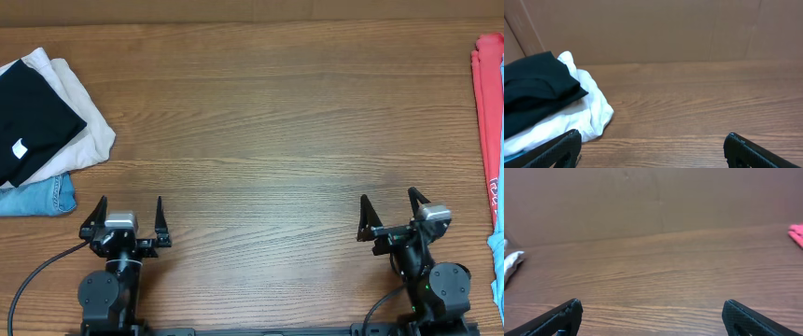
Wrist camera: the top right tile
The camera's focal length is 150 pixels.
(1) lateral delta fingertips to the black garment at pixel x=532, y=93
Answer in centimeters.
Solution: From here, 19.5 centimeters to the left.
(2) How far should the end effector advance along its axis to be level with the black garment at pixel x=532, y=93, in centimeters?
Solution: Looks like 13.8 centimeters.
